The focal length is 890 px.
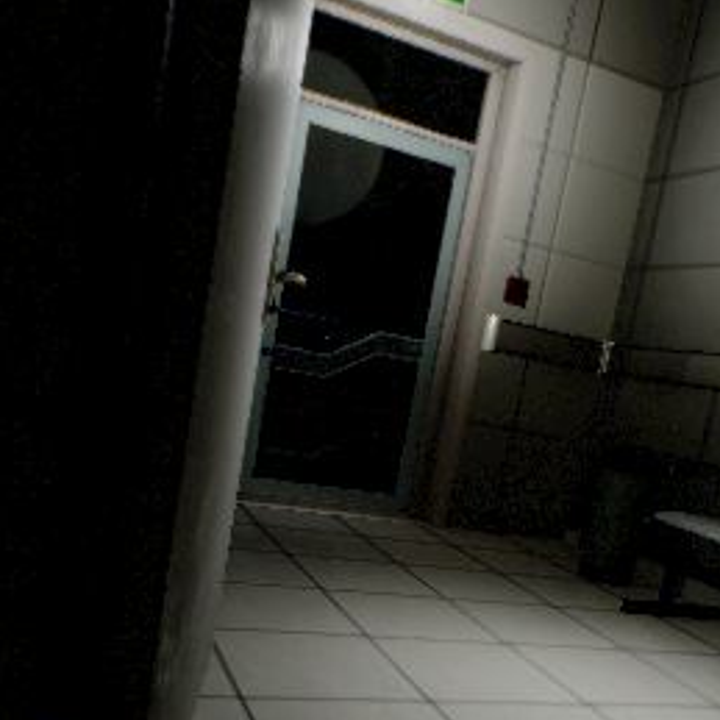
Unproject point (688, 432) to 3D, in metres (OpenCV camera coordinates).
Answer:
(1.67, 0.38, 4.39)

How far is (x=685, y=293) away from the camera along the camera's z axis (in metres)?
4.65

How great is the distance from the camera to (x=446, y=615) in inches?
120

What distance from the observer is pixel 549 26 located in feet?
16.3

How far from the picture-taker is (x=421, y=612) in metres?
3.04

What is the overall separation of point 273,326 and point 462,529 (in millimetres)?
1523

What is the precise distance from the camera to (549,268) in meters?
5.06

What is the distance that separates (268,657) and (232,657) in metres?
0.10

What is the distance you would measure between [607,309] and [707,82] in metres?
1.26

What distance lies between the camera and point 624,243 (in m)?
5.20

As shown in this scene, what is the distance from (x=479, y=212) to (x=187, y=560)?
4169 mm

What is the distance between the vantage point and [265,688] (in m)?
2.12

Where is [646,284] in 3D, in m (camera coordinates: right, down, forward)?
(1.60, -0.38, 4.98)

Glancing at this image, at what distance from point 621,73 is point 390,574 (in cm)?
315

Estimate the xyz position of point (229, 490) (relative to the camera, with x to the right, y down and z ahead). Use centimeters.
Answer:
(-26, 28, 183)

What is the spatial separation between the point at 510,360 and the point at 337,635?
2.68m

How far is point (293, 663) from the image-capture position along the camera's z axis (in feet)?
7.63

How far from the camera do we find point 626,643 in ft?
10.1
